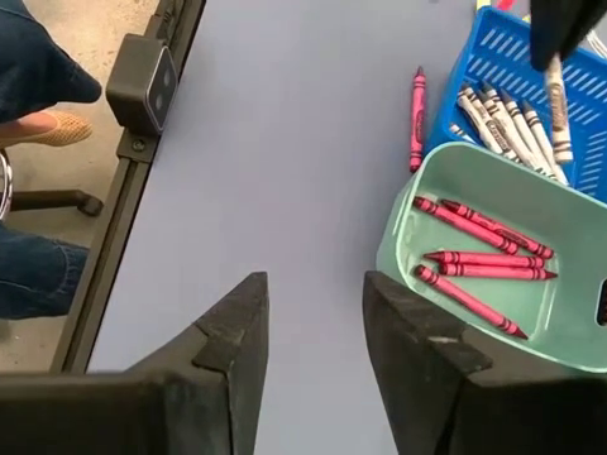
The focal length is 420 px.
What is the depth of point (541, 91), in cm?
32.5
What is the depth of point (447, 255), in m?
0.288
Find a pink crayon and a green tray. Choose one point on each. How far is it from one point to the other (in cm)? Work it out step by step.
Pink crayon: at (424, 272), depth: about 28.4 cm
Green tray: at (592, 238), depth: about 27.8 cm
Difference across the image: about 11.5 cm
Depth difference = 28.4 - 27.8 = 0.6 cm
Distance = sqrt(difference across the image^2 + depth difference^2) = sqrt(11.5^2 + 0.6^2) = 11.5 cm
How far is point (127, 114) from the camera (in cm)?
25.6
